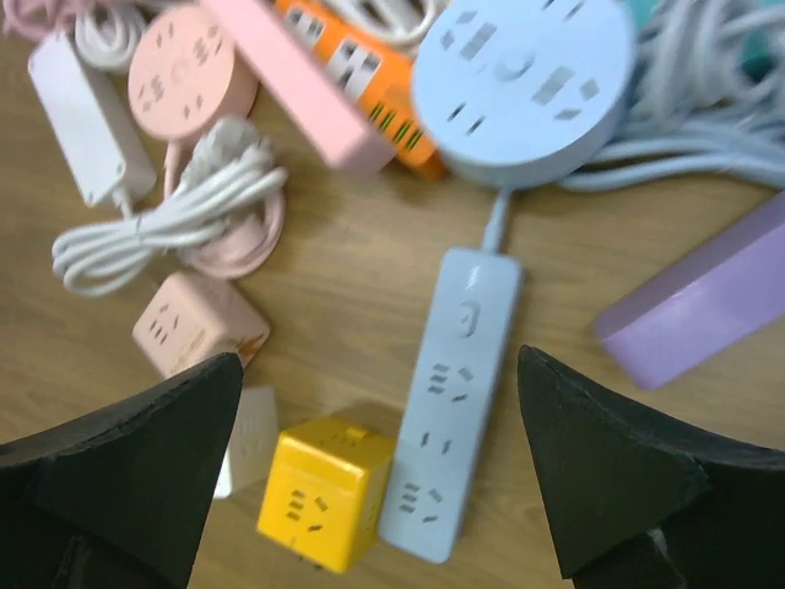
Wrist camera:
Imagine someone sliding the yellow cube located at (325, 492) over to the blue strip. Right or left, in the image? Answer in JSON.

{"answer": "right"}

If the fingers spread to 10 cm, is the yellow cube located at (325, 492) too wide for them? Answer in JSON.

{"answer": false}

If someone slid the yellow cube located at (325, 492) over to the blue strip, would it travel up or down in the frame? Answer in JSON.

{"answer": "up"}

